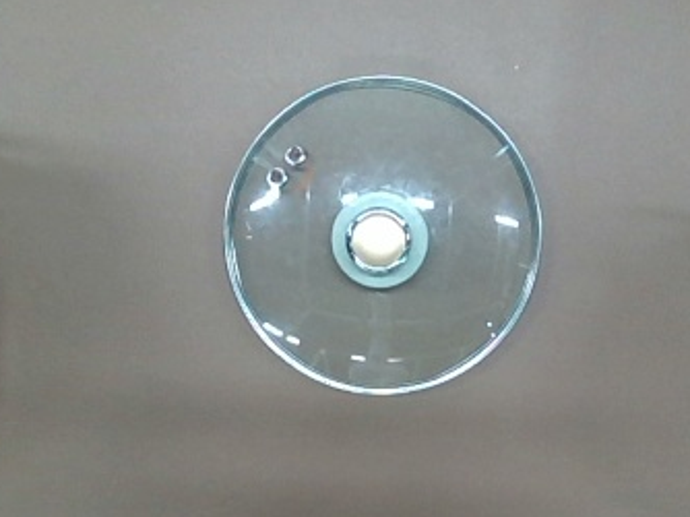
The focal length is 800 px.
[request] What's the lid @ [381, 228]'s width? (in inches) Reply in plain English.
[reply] The span of the lid @ [381, 228] from edge to edge is 9.4 inches.
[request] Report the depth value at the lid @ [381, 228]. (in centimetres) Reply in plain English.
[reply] Along the camera's viewing axis, the lid @ [381, 228] is 57.3 centimetres out.
